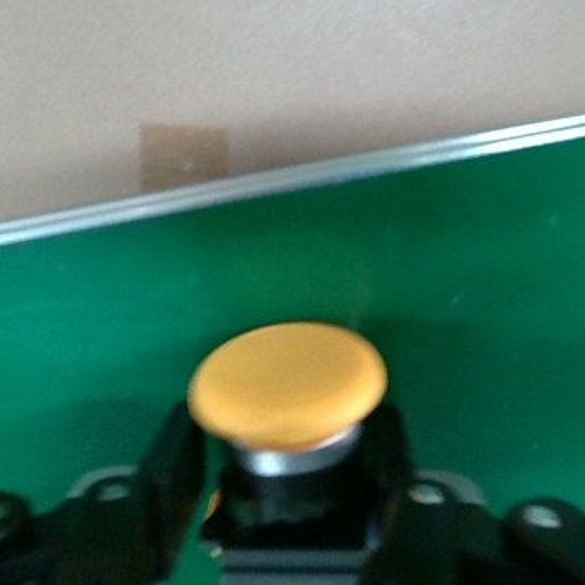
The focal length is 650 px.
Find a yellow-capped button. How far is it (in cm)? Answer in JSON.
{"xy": [288, 384], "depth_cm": 12.9}
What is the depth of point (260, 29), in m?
0.20
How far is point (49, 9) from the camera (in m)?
0.20
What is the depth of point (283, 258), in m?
0.14
